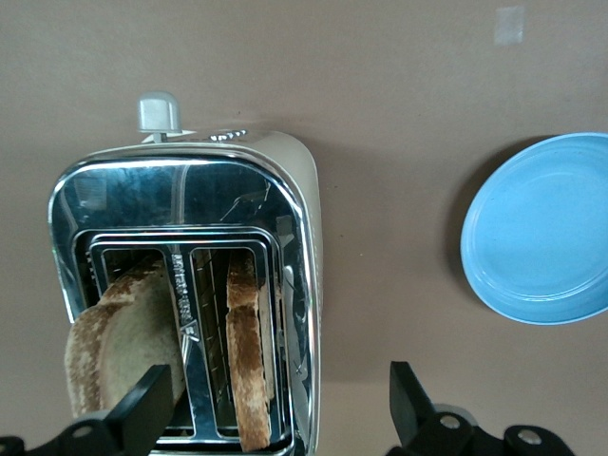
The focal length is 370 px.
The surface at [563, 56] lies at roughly 32.9 cm from the camera.
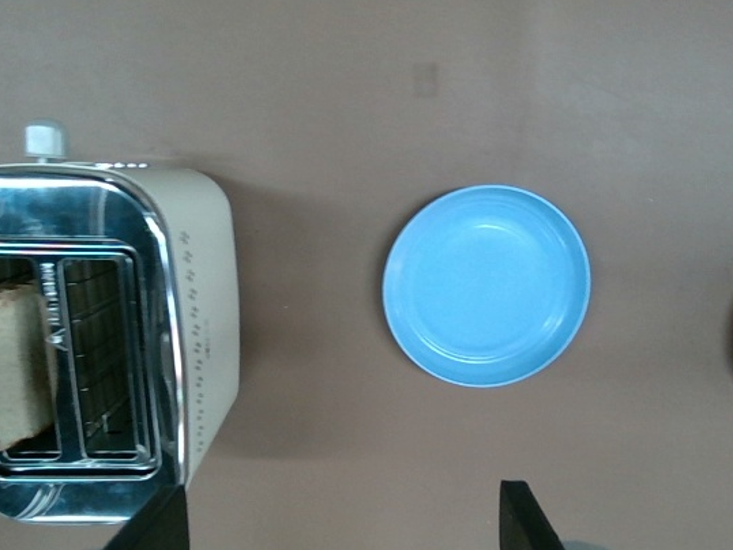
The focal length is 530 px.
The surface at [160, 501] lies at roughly 13.7 cm from the camera.
